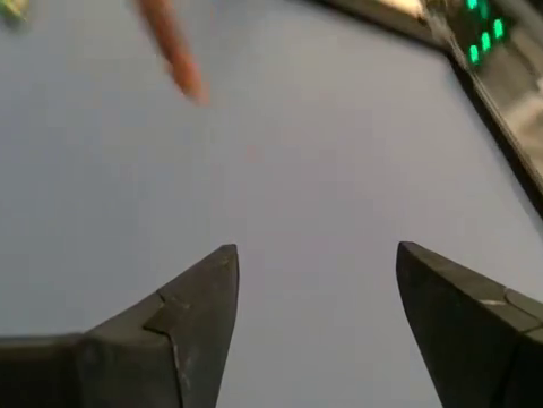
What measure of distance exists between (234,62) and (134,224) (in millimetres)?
198

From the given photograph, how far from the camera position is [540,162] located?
257.4 cm

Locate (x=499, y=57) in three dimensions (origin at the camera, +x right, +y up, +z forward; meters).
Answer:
(1.979, 1.271, 3.093)

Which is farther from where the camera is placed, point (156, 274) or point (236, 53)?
point (236, 53)

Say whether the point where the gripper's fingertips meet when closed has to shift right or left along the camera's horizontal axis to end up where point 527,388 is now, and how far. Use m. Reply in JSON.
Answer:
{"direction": "right", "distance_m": 0.027}

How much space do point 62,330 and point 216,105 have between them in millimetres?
197

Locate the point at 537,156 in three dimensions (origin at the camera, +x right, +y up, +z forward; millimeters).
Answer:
(1951, 343, 2608)

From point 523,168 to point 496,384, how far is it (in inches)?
19.25

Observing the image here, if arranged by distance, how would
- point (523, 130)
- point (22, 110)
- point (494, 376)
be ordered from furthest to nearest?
point (523, 130), point (22, 110), point (494, 376)

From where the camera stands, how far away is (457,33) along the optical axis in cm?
304.7

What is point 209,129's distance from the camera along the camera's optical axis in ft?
0.939

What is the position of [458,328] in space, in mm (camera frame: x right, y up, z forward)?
(38, -25, 74)

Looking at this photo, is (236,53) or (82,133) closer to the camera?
(82,133)

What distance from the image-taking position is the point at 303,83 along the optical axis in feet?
1.226

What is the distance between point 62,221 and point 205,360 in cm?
16.5

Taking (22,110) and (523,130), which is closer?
(22,110)

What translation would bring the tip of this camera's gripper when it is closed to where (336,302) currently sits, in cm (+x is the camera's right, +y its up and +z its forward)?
(3.1, -4.8, 13.8)

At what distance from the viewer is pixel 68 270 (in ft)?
0.630

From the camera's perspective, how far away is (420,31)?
1.830 feet

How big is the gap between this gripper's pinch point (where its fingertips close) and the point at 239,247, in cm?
13.6

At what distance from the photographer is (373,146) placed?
1.192ft

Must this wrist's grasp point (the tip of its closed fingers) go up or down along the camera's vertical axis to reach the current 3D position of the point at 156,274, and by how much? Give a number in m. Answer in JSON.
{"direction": "down", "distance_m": 0.022}

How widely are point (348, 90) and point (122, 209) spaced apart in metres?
0.282

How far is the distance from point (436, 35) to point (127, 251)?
583 mm

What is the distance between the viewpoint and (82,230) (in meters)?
0.206

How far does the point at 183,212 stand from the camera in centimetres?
23.8

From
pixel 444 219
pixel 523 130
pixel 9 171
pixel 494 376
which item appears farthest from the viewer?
pixel 523 130
